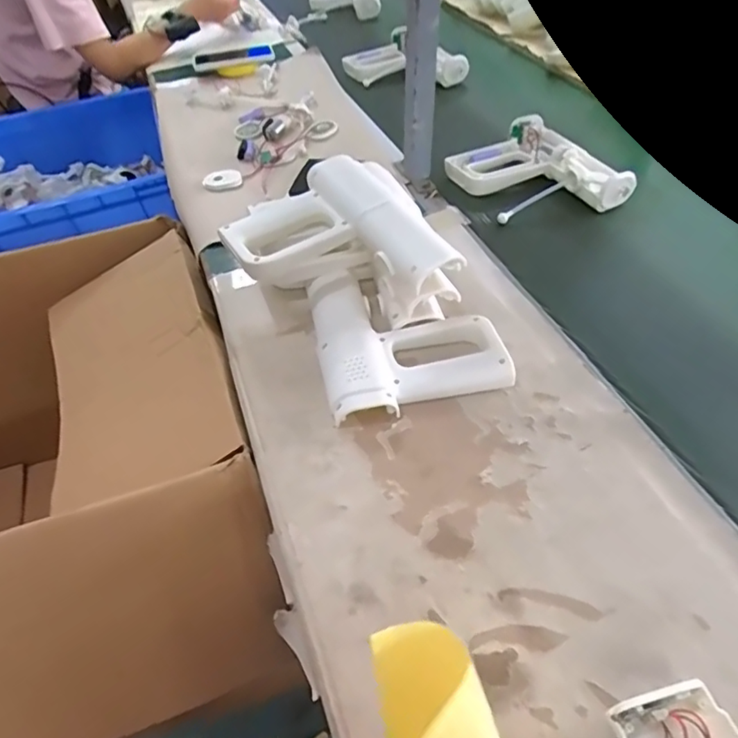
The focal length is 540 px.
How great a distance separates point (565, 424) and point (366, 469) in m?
0.189

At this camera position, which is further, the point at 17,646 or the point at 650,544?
the point at 17,646

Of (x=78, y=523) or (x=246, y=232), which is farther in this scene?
(x=246, y=232)

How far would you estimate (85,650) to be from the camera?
48.7 centimetres

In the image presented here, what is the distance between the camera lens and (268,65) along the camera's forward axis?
43.62 inches

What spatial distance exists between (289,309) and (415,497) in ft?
0.903

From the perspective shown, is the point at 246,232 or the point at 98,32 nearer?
the point at 246,232

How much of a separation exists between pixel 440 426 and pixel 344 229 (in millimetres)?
230

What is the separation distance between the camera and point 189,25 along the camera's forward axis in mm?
1198

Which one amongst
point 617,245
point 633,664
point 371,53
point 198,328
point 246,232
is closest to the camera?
point 633,664

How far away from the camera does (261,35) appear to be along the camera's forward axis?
127.7cm

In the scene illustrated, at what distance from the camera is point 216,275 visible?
27.17 inches

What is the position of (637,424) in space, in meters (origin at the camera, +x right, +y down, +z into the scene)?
(0.246, 0.051, 0.498)

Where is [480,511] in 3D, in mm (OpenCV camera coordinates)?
(94, 120, 457)

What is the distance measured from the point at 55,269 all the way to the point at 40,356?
0.193m

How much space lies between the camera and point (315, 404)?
53.5 centimetres

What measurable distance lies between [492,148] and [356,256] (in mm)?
355

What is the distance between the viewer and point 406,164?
784 mm

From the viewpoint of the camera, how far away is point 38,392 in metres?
0.951

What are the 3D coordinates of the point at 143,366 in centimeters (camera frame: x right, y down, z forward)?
(-28.9, -0.3, 69.5)

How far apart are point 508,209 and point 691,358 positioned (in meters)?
0.325

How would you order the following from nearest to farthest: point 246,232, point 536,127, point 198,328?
point 246,232 < point 198,328 < point 536,127

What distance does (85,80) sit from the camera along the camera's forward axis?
1.322m
